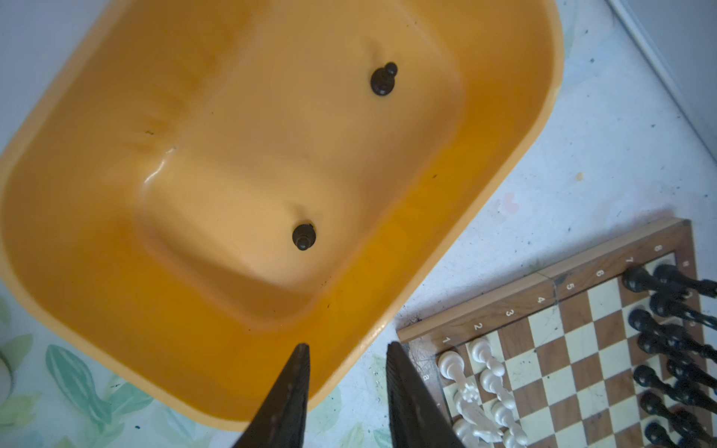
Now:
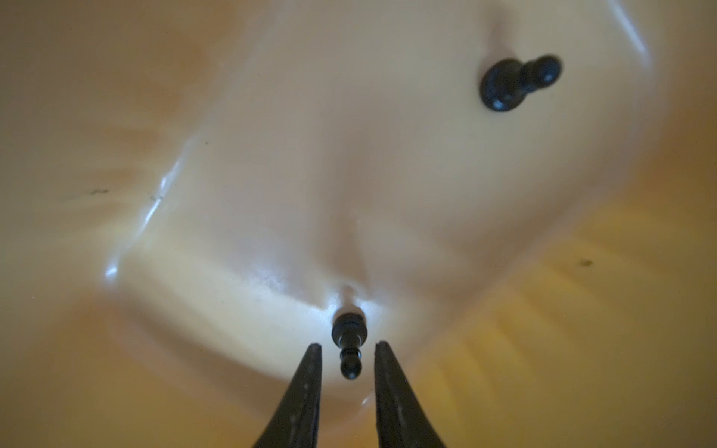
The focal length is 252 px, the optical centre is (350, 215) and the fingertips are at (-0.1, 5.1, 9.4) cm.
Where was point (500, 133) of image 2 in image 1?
[384, 108]
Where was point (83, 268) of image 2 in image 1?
[126, 191]
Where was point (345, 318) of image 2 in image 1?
[301, 227]
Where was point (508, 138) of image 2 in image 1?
[389, 110]
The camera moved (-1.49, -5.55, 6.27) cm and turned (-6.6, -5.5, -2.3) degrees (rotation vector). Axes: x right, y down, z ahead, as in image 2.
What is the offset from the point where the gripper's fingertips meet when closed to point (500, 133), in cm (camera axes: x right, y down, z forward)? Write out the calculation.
Same point in image 1: (384, 108)
Lens distortion: small
With the camera's turn undone = (384, 108) rotated by (6.6, 5.5, 2.3) degrees = (417, 71)
Shift in x = 417 - 500 = -83 px
Pixels from centre = 417 - 350 = 67 px
Depth = (focal length * move right - pixels from centre * move ahead) / shift = (252 * (-1.49) - 67 * 6.27) / (-83) = (-375.48 - 420.09) / (-83) = -795.57 / (-83) = 9.6 cm
Right of the camera ~ 5.7 cm
Down from the camera ~ -2.9 cm
From the fingertips = (right, down, depth) - fingertips = (5.7, -2.9, 9.6) - (-0.1, 5.1, 9.4) = (5.8, -8.0, 0.2) cm
If I closed now, would that point be between the fingertips? no
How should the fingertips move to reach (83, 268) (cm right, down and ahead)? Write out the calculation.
Same point in image 1: (126, 191)
Lens distortion: small
With the camera's turn undone = (126, 191) rotated by (6.6, 5.5, 2.3) degrees = (164, 156)
Shift in y = 156 - 268 = -112 px
Pixels from centre = 156 - 215 = -59 px
Depth = (focal length * move down - pixels from centre * move ahead) / shift = (252 * (-5.55) - (-59) * 6.27) / (-112) = (-1398.6 - (-369.93)) / (-112) = -1028.67 / (-112) = 9.2 cm
Right of the camera = (x - centre x) * depth / focal length = (83 - 350) * 9.2 / 252 = -9.7 cm
Down from the camera = (y - centre y) * depth / focal length = (268 - 215) * 9.2 / 252 = 1.9 cm
From the fingertips = (right, down, depth) - fingertips = (-9.7, 1.9, 9.2) - (-0.1, 5.1, 9.4) = (-9.6, -3.2, -0.2) cm
If I closed now, would that point be between the fingertips? no
